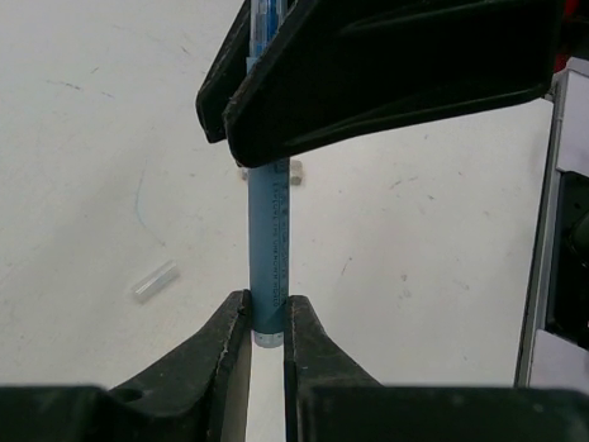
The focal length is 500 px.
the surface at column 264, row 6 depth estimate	5 inches
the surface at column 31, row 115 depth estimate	18 inches
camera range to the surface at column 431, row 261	17 inches
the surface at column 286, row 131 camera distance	4 inches
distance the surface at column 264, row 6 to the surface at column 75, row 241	13 inches
